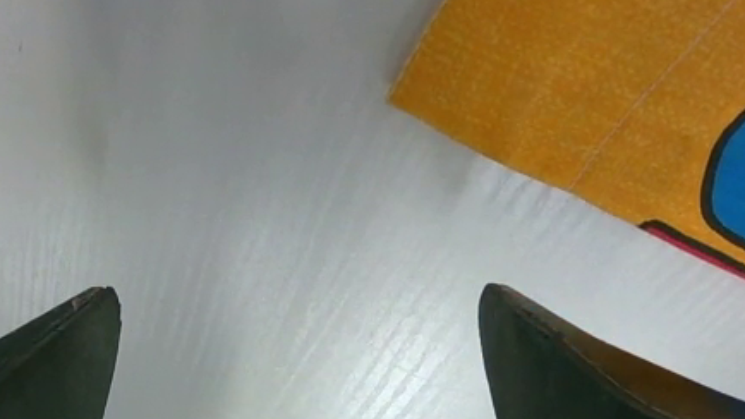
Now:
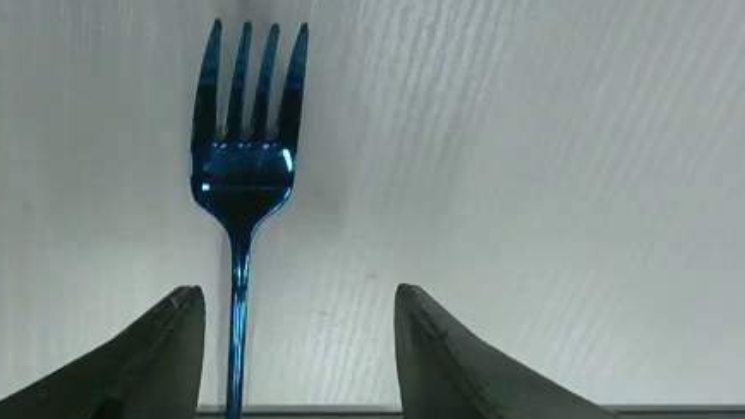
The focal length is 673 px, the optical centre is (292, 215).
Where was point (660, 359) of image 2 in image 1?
out of view
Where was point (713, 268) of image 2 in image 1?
out of view
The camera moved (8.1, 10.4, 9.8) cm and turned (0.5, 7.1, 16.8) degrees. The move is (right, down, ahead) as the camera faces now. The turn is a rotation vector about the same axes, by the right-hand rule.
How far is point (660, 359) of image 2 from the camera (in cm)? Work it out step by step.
In image 1: out of view, so can't triangulate
Estimated depth ~ 21.8 cm
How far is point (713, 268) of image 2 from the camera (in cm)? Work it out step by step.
In image 1: out of view, so can't triangulate
Estimated depth ~ 19.5 cm
